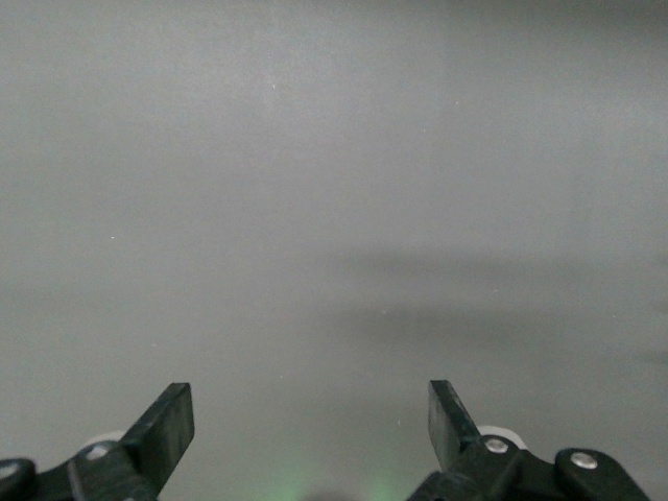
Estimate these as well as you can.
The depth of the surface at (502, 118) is 19.7 inches.
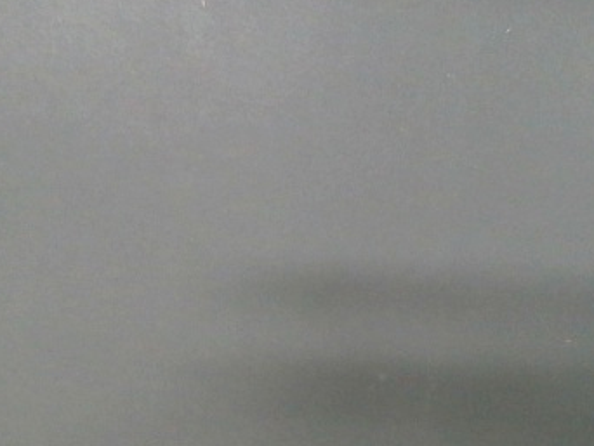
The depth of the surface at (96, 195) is 20.9 inches.
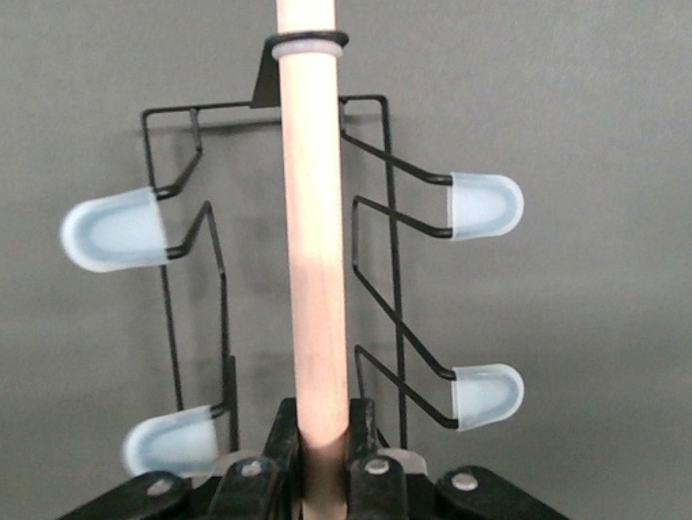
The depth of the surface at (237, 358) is 13.1 inches.
